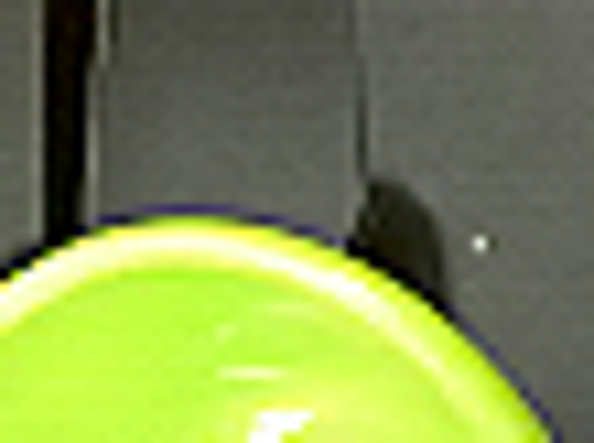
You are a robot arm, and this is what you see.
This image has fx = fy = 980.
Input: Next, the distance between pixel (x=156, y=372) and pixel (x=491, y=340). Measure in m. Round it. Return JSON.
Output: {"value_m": 0.29}
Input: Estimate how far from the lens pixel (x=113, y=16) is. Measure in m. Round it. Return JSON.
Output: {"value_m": 0.62}
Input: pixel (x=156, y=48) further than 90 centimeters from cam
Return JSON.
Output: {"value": false}
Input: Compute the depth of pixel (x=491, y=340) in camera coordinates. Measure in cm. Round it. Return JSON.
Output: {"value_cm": 42}
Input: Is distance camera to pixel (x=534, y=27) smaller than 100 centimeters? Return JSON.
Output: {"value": true}
